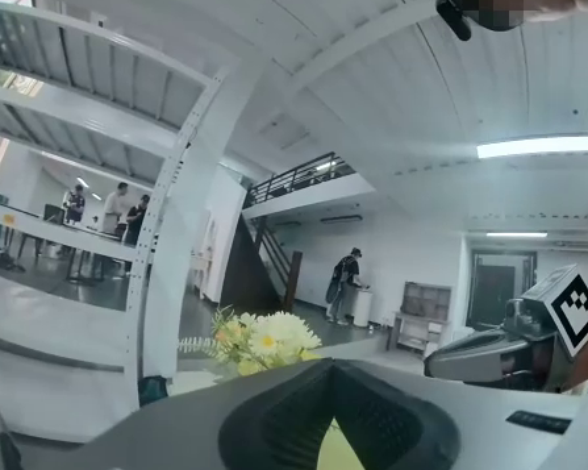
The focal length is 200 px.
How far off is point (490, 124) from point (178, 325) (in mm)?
3245

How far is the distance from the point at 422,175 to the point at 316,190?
2210 millimetres

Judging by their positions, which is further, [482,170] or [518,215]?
[518,215]

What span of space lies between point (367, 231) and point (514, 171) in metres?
3.11

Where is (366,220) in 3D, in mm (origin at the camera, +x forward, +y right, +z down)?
(4479, 1692, -367)

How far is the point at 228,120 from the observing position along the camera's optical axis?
55.26 inches

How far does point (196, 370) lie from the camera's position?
124.1cm

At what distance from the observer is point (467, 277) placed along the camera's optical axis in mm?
3436

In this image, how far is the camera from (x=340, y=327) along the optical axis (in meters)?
3.24

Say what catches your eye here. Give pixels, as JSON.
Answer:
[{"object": "flowers", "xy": [262, 337]}]

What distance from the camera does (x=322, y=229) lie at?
5.44m

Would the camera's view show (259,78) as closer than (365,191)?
Yes

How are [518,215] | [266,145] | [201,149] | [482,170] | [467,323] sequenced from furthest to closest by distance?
[266,145] > [467,323] > [518,215] > [482,170] > [201,149]

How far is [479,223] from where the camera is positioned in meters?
3.16

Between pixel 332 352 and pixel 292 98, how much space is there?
9.518 feet

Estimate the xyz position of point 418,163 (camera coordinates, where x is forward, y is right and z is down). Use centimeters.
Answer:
(240.8, 172.3, -106.7)

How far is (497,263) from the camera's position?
13.815 feet

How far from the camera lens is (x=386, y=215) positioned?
4128mm
